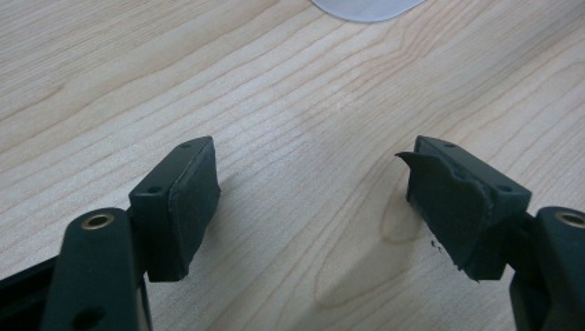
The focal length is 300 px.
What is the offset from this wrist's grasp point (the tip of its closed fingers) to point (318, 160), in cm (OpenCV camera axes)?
(0.0, -0.4, 0.6)

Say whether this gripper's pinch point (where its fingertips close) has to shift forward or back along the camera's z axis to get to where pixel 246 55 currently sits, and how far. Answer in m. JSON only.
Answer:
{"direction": "forward", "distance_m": 0.026}

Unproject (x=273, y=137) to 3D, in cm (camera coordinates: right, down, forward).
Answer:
(-0.8, -1.2, 12.1)

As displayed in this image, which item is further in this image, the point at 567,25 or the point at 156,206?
the point at 567,25

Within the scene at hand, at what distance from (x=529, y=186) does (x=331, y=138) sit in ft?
0.257

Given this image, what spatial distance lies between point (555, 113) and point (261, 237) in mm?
134

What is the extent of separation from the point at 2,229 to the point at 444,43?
19.7 cm

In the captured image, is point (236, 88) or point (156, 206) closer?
point (156, 206)

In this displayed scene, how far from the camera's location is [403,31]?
0.144 meters

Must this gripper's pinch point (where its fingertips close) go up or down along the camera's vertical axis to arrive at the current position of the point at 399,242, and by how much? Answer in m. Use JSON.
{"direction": "down", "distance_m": 0.025}

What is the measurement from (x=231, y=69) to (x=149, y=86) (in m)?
0.036

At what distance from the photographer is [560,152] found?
0.395 ft

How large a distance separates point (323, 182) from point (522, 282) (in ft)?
0.213

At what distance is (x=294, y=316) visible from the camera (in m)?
0.096

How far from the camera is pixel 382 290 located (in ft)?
0.326

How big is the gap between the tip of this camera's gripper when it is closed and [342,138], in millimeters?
19

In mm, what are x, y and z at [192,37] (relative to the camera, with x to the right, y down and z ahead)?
(-48, -61, 141)

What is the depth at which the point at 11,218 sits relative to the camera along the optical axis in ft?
0.357

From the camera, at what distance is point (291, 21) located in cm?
14.5

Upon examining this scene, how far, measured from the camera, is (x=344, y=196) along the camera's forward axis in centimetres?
11.2

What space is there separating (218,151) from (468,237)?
9.0 cm

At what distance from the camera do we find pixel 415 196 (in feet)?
0.329

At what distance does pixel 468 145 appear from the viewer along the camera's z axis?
4.77 inches

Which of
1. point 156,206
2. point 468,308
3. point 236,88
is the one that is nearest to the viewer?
point 156,206

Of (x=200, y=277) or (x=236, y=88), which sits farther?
(x=236, y=88)

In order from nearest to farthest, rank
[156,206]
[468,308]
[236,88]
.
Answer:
[156,206], [468,308], [236,88]

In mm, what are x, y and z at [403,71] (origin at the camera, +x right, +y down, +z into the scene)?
(50, -43, 134)
